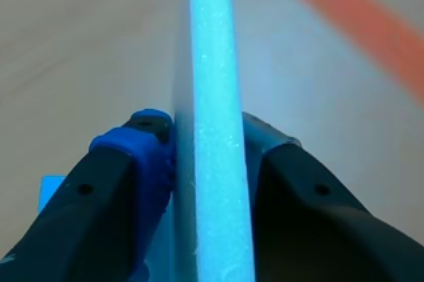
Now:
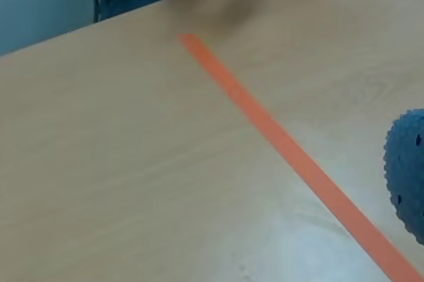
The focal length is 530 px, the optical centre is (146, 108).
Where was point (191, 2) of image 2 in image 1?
out of view
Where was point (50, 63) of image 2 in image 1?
out of view
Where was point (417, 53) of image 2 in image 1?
out of view
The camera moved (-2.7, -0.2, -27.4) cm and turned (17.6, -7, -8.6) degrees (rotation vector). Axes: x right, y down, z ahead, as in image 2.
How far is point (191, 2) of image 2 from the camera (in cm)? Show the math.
In image 1: out of view, so can't triangulate
Depth by eye: about 67.6 cm
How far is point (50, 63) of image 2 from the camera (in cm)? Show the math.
In image 1: out of view, so can't triangulate
Depth by eye: about 62.1 cm
